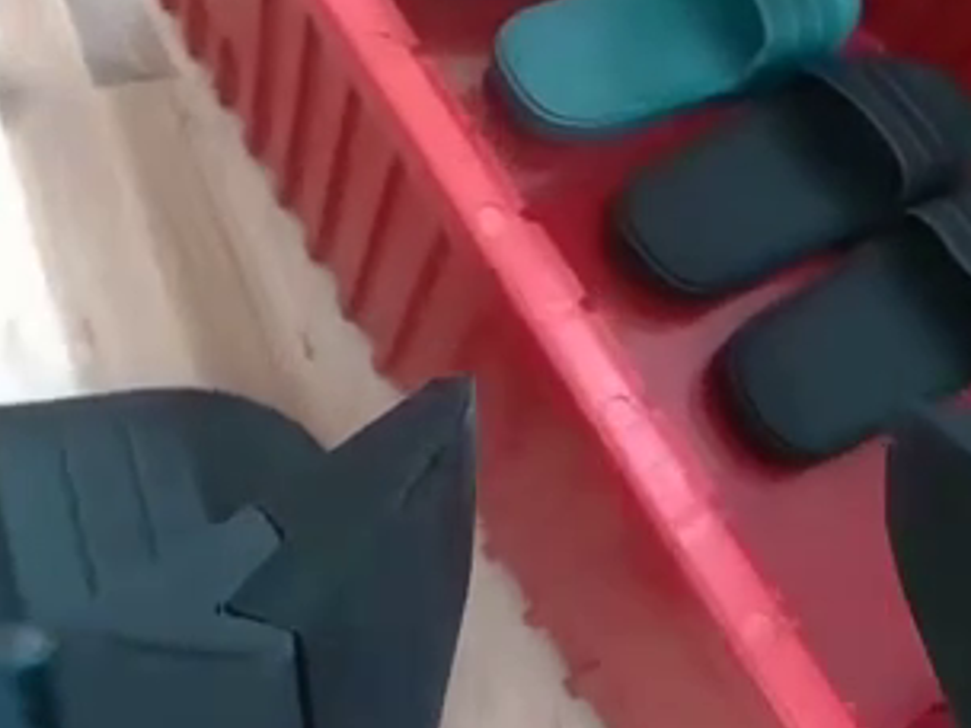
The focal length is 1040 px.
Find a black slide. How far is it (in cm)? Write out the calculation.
Location: (857, 145)
Opposite edges: (753, 104), (835, 245)
Size in pixels = sqrt((835 - 753)**2 + (245 - 104)**2) = 163 px
True size ~ 9.1 cm
Depth = focal length * true size / size in pixels = 1040 * 9.1 / 163 = 58.1 cm
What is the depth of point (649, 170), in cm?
54.3
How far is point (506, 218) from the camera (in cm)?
29.3
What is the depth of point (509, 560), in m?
0.43
